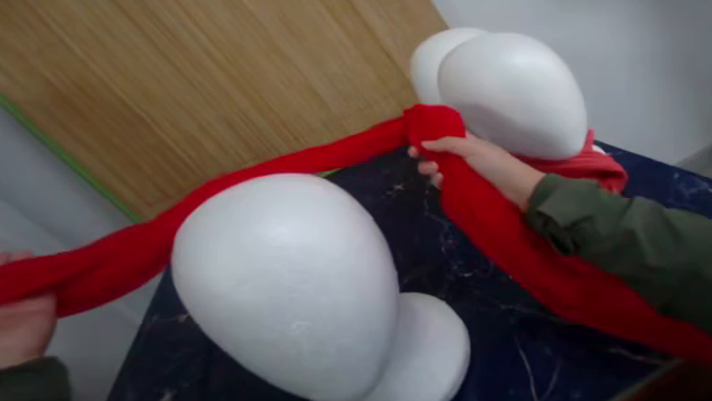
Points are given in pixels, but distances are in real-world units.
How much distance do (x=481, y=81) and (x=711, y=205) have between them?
307mm

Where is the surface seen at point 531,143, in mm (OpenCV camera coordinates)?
(202, -82, 446)

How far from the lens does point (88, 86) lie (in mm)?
810

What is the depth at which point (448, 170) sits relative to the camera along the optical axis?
34.8 centimetres

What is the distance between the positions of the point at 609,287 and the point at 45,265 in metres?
0.469

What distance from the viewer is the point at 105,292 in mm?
426

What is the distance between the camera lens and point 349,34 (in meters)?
0.806

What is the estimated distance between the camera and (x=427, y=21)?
804 mm

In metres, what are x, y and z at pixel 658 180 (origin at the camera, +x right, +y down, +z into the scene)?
(0.368, -0.027, 0.467)

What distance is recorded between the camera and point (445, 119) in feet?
1.249

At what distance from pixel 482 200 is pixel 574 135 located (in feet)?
0.652

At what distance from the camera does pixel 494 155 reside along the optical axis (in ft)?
1.100

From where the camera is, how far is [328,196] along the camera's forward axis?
14.51 inches

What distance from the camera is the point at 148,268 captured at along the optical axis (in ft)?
1.368

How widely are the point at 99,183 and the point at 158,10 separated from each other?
0.481 meters

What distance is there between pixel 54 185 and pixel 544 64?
973 millimetres

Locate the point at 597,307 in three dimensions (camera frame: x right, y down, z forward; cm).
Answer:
(19.6, 11.3, 35.0)
